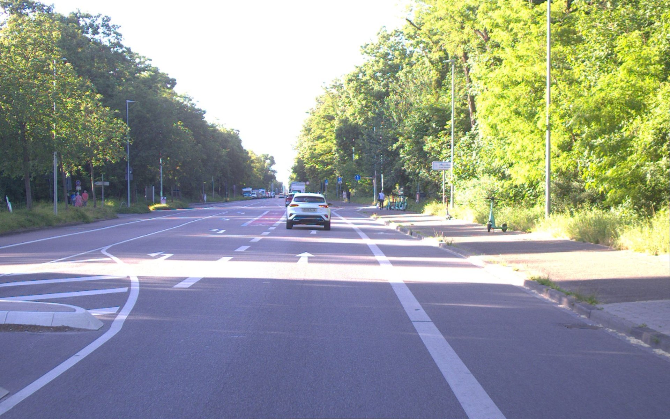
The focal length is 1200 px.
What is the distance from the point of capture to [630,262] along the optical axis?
22756mm

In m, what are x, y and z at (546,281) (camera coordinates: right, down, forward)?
(3.53, 1.25, 19.69)

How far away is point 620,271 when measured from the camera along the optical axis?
21.0 meters

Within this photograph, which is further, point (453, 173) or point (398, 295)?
point (453, 173)

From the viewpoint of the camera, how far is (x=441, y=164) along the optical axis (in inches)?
2829

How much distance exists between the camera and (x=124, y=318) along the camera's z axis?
1412cm

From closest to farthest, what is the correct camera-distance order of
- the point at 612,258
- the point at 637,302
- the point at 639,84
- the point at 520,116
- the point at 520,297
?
the point at 637,302 < the point at 520,297 < the point at 612,258 < the point at 639,84 < the point at 520,116

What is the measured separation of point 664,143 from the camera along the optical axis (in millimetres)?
27797

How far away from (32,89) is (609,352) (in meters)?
40.1

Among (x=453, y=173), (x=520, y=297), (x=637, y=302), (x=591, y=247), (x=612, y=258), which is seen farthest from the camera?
(x=453, y=173)

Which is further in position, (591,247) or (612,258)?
(591,247)

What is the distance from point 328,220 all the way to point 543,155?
9.47 m

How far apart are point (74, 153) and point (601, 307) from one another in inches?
2133

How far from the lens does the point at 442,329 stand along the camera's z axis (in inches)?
535

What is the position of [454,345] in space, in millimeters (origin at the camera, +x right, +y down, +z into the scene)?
(1230, 1414, 12103)

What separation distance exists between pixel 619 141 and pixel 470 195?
2930cm

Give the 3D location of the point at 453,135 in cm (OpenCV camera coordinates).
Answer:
(770, -440, 7604)

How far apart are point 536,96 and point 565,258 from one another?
1859 cm

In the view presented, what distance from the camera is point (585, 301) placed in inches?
630

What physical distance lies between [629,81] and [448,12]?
1172 inches

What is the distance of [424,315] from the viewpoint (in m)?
15.1

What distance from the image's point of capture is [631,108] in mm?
29834

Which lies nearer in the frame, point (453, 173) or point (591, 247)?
point (591, 247)
